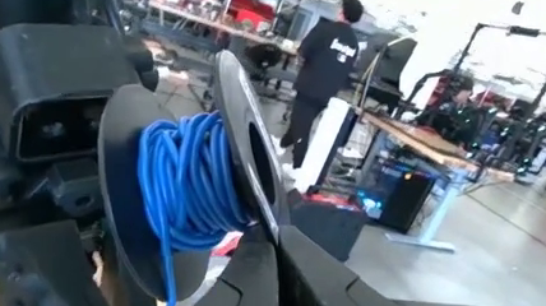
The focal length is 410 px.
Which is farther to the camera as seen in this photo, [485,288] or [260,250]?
[485,288]

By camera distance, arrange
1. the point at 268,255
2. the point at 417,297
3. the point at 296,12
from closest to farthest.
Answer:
the point at 268,255, the point at 417,297, the point at 296,12

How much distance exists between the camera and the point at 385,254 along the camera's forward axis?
302.8 centimetres

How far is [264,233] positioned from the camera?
0.317 feet

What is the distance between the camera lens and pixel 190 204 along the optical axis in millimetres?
116

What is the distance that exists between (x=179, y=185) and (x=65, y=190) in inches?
2.75

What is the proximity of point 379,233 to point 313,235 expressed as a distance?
1.131 meters

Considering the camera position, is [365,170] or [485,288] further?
[365,170]

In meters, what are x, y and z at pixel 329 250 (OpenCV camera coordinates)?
(0.337, 0.595, 2.514)

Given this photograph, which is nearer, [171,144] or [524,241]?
[171,144]

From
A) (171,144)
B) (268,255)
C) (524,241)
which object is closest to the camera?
(268,255)

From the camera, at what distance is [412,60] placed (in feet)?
13.110

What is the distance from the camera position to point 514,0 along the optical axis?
184.88 inches

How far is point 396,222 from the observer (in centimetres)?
345.4

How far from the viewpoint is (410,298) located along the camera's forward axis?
8.323 ft

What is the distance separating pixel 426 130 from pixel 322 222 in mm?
1802

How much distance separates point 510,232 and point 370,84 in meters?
2.141

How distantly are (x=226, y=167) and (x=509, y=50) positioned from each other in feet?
13.798

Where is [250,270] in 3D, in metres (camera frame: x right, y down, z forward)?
(-0.004, 0.022, 0.075)

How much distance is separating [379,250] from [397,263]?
0.158 m

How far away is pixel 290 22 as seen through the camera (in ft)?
17.099

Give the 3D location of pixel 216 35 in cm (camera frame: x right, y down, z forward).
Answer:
(-66.1, -133.8, 471.9)

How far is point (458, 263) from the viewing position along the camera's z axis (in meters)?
3.332
